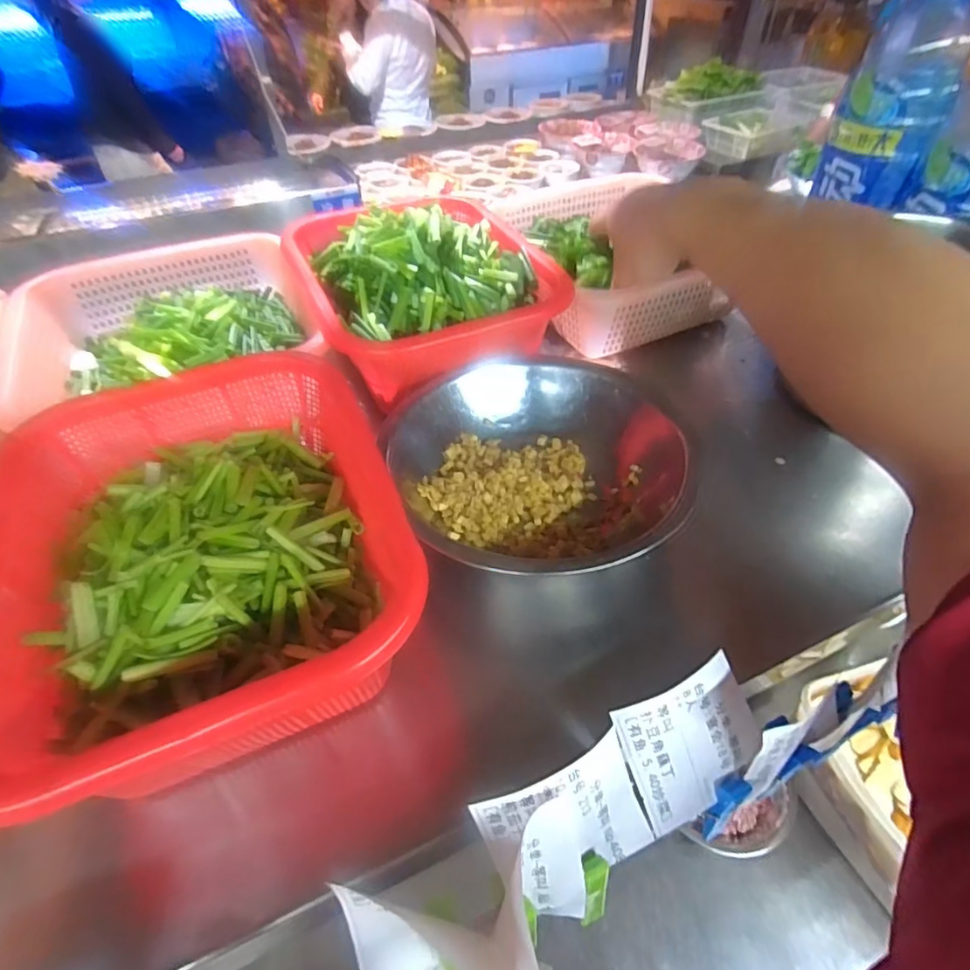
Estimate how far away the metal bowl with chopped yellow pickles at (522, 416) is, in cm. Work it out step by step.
Edges: (386, 460), (690, 460)
Real size ≈ 19.1 cm
Size in the image = 690 − 386 = 304 px
Focal length ≈ 550 px
Distance from the camera = focal length × real size / size in the image = 550 × 19.1 / 304 = 34.6 cm
